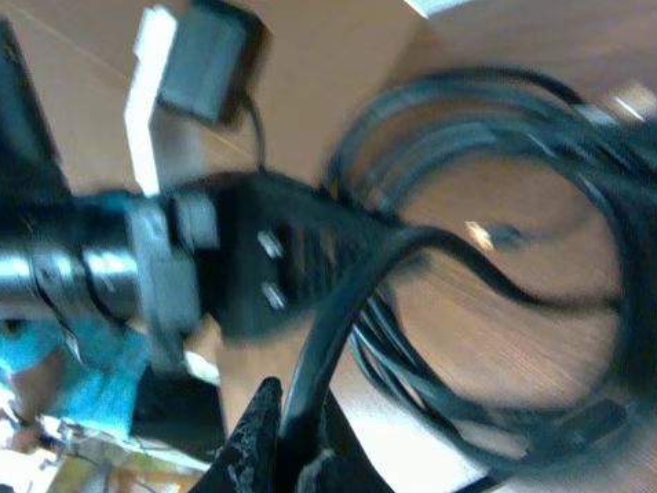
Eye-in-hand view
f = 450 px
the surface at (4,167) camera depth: 0.159 metres
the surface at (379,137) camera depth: 0.771 metres
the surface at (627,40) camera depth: 0.431 metres
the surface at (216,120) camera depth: 0.158 metres
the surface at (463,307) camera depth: 0.434 metres
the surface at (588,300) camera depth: 0.340 metres
